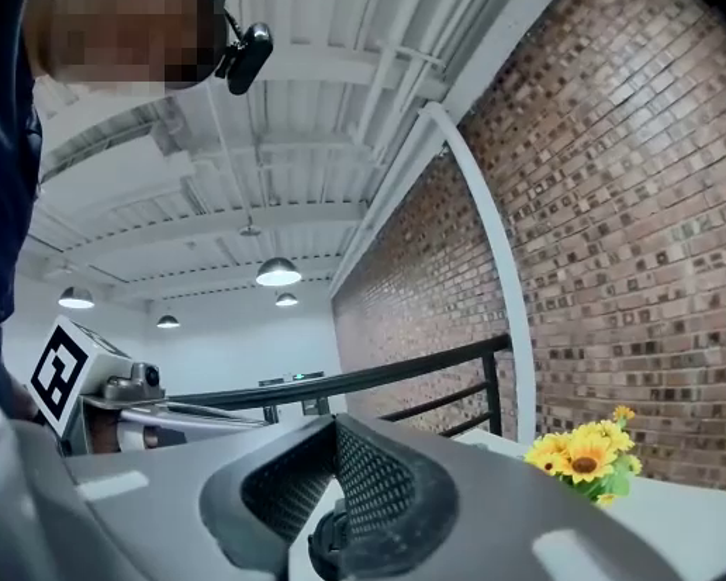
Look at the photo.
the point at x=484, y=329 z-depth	4.1 ft.
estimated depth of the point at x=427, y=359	3.0 ft.
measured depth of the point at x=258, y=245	10.7 ft.
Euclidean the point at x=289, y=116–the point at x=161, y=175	3.7 ft.
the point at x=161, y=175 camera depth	3.7 ft.
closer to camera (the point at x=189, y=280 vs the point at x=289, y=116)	The point at x=289, y=116.
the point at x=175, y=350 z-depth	11.5 ft.
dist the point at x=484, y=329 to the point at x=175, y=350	18.0 ft.
